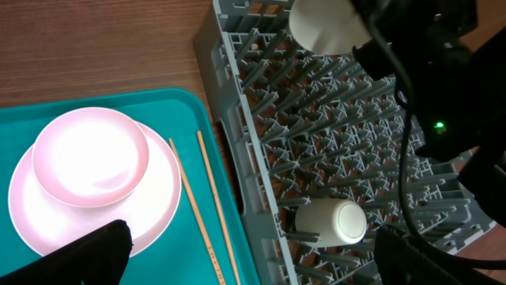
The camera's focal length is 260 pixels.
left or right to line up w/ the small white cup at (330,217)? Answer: right
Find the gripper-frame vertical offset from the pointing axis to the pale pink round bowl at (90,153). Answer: 3.5 in down
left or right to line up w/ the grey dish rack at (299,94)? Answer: right
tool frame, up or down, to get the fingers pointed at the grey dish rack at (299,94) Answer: down
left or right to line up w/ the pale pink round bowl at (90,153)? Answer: left
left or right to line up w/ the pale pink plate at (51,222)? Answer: left
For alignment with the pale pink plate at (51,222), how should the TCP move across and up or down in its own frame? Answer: 9.5 in left, 5.8 in down
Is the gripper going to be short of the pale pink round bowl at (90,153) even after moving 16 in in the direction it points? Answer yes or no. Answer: no
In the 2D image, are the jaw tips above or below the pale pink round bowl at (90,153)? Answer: below
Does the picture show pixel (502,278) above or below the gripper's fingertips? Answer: below
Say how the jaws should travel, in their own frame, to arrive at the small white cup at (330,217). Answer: 4.0 in right, 6.5 in down, 7.6 in forward
